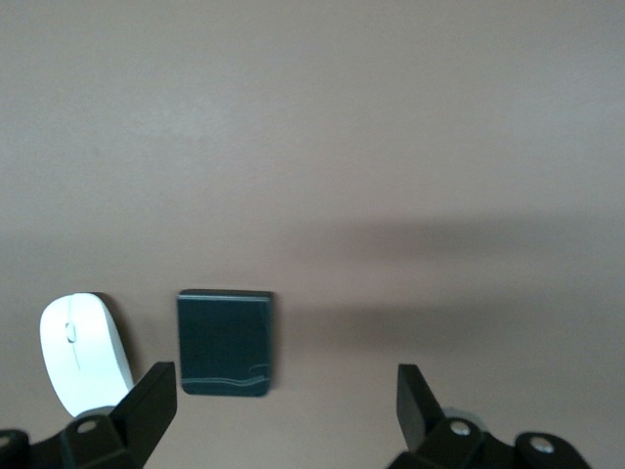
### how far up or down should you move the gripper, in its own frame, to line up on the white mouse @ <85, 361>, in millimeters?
Go 54 mm down.

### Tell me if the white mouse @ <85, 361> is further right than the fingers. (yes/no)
no

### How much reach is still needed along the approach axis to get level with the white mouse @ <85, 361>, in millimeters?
Around 127 mm to go.

